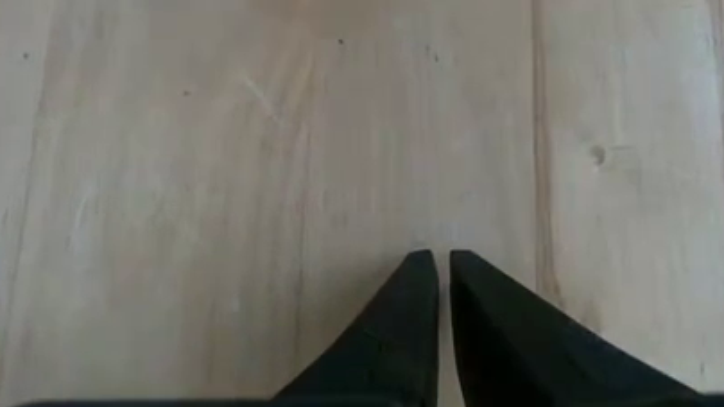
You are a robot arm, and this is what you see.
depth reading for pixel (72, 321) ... 0.095 metres
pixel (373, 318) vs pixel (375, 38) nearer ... pixel (373, 318)
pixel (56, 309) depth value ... 0.095 metres
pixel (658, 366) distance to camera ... 0.108 metres
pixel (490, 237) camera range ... 0.106 metres
